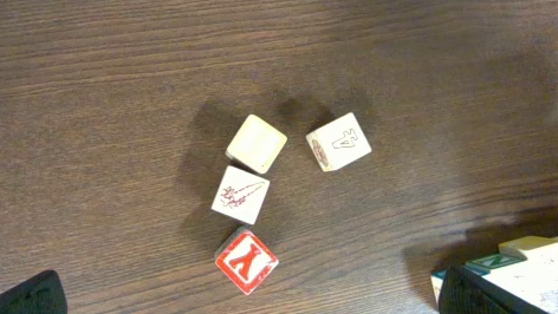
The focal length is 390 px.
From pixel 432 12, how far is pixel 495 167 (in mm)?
135

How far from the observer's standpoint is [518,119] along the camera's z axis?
32.3 cm

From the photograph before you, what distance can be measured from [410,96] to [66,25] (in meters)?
0.27

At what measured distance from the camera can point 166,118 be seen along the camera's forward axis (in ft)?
0.90

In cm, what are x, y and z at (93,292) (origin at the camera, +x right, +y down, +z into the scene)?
(-12.7, 9.3, 25.5)

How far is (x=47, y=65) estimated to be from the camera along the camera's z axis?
263 mm

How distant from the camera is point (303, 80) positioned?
0.966 feet

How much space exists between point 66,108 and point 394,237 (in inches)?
10.16

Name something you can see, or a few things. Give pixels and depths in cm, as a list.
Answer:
- plain pale cube (257, 143): 25.2 cm
- red drawing (239, 194): 24.8 cm

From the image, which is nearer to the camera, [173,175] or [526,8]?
[173,175]

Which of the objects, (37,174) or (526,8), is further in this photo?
(526,8)

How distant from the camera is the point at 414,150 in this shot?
0.30 metres

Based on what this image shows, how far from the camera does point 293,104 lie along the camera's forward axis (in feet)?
0.96

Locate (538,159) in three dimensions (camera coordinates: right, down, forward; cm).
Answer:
(21.0, 0.2, 32.2)

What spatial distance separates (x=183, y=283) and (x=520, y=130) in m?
0.29

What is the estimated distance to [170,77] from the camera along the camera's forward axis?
0.910ft

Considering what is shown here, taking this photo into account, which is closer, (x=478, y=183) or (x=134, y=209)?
(x=134, y=209)

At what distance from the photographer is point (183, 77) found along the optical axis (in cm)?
27.9
